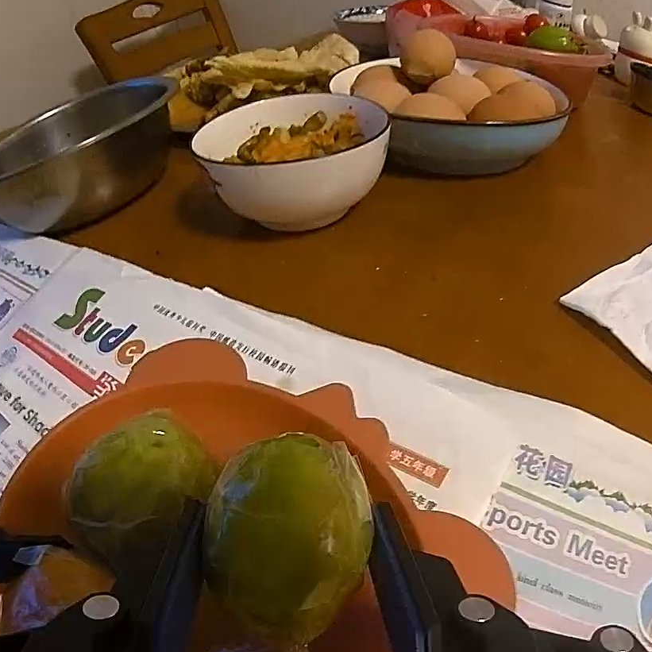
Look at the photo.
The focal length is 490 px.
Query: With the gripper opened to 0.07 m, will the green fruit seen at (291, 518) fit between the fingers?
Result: yep
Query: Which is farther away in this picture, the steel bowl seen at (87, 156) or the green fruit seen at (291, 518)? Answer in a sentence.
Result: Seen from the camera, of the steel bowl seen at (87, 156) and the green fruit seen at (291, 518) the further one is the steel bowl.
